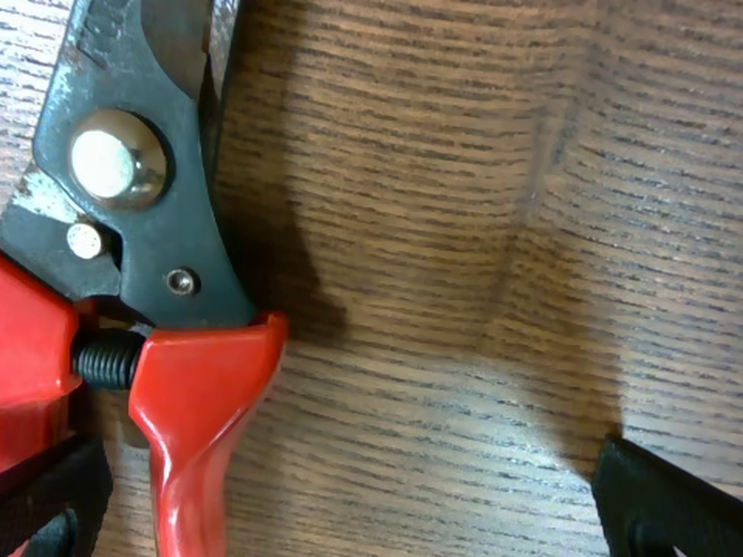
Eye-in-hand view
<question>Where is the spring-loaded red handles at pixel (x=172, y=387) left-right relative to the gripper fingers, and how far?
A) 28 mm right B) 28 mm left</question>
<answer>B</answer>
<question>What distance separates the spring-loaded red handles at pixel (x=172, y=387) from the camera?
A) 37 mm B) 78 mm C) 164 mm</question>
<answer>B</answer>
